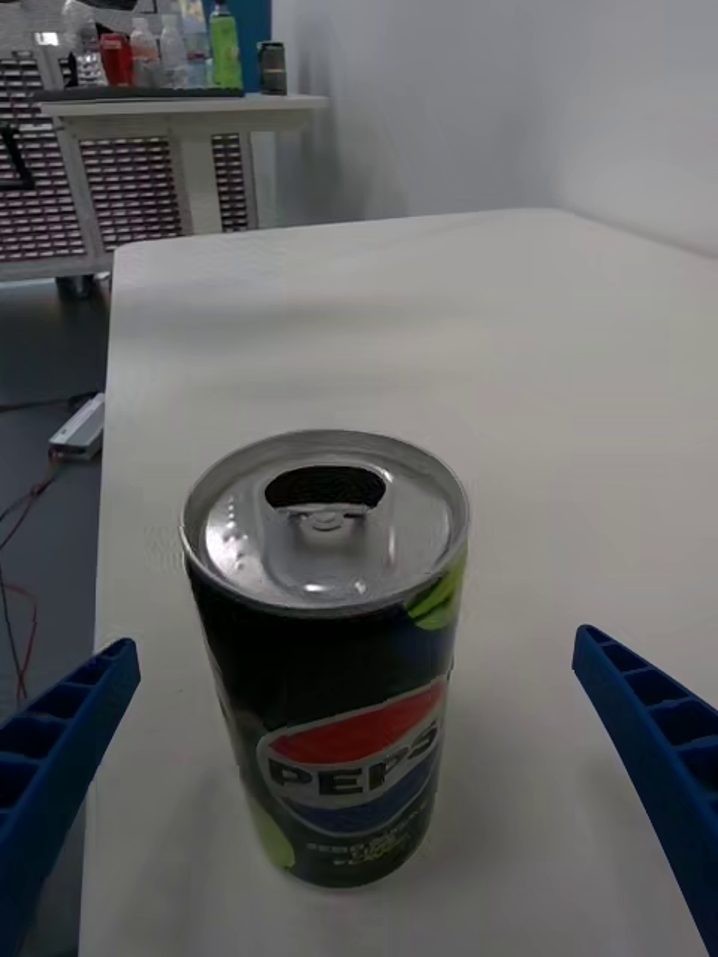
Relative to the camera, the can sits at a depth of 91 mm.
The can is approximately 47 mm in width.
